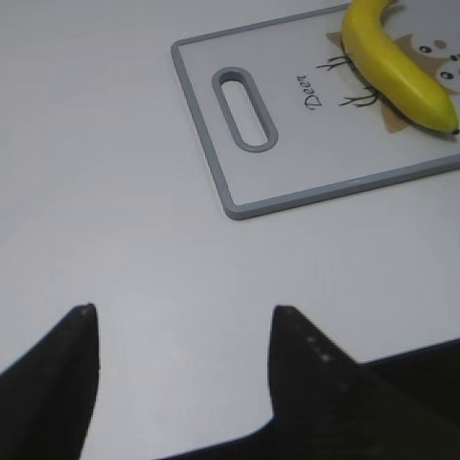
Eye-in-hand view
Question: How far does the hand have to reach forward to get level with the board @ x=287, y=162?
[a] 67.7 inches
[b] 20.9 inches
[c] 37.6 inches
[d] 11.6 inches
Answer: d

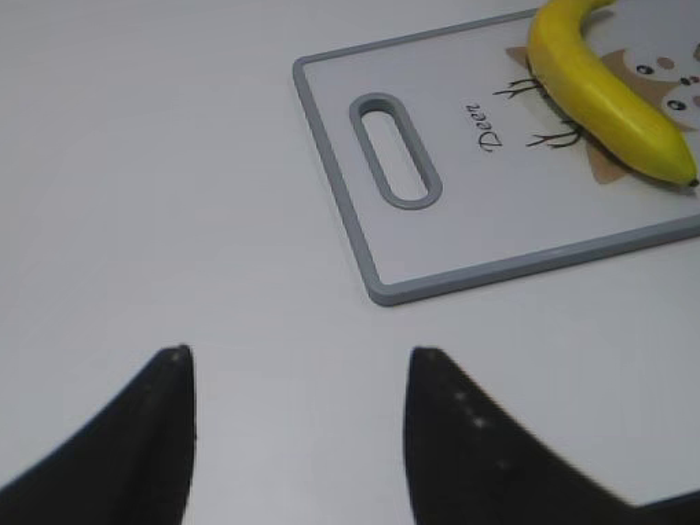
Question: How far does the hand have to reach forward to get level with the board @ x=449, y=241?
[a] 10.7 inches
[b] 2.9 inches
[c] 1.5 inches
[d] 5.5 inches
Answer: a

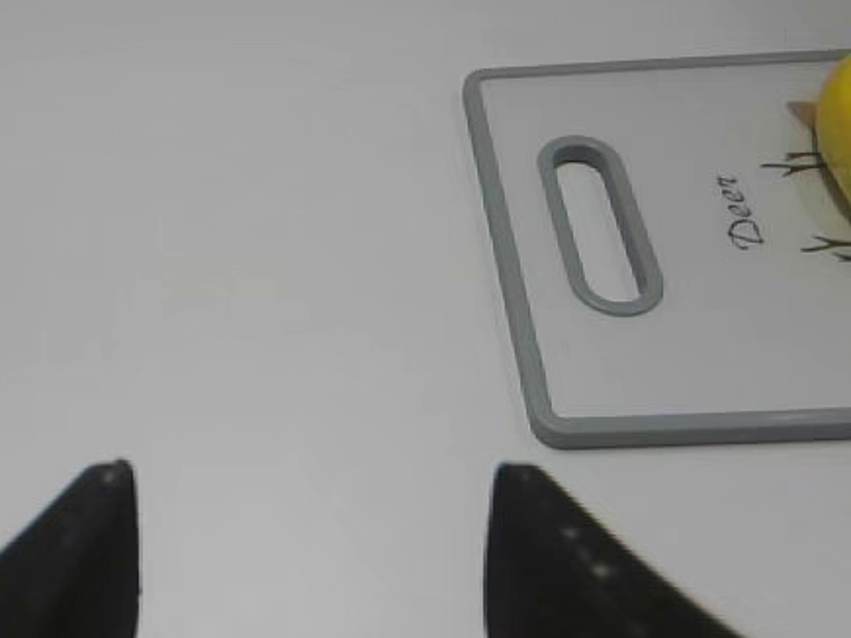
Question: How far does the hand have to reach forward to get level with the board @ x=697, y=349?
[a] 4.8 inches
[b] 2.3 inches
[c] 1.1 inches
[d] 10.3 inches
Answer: d

